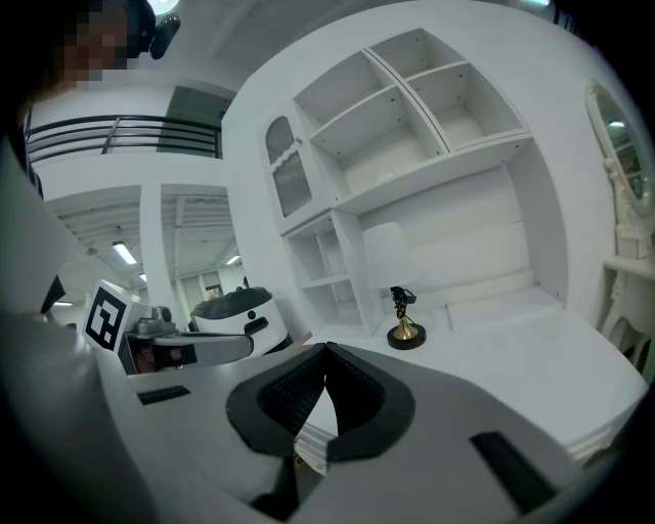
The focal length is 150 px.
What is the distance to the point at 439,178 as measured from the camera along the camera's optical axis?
0.44 m

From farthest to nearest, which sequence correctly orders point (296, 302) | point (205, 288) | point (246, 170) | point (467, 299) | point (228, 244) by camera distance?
point (205, 288), point (228, 244), point (246, 170), point (296, 302), point (467, 299)

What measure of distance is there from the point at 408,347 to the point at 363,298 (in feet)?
0.75

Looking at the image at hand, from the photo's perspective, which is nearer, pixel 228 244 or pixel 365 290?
pixel 365 290

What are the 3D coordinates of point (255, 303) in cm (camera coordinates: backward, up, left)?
(-88.4, -25.4, 44.9)

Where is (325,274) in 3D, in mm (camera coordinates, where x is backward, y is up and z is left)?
(-852, -70, 13)

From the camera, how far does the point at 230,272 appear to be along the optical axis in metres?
5.15

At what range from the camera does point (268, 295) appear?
3.351ft

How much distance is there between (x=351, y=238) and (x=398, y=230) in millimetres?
208

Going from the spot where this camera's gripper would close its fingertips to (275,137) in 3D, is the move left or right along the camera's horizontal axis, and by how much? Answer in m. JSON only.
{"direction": "left", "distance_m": 0.247}

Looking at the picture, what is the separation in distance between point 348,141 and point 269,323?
1.09 metres

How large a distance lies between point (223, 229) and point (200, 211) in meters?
0.99

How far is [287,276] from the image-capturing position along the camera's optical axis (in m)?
1.17

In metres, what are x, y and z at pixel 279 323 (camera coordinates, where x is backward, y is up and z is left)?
(-0.997, -0.425, 0.333)

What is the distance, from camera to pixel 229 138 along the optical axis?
146.7 cm

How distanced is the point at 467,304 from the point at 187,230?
12.853 feet

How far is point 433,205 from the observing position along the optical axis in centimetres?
54.4

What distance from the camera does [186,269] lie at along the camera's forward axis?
4185mm

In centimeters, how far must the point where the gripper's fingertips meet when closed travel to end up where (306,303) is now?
60.8

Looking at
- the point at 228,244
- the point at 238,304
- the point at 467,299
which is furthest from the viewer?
the point at 228,244

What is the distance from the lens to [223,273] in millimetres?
5136

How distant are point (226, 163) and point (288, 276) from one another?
1.72 meters

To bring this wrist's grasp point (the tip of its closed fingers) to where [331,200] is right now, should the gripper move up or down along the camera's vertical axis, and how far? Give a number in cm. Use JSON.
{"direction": "up", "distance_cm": 27.7}

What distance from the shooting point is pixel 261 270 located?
4.489 feet

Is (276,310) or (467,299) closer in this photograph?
(467,299)

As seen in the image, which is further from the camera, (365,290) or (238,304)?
(238,304)

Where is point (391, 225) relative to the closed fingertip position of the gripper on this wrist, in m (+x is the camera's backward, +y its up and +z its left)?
(-0.301, 0.155, -0.183)
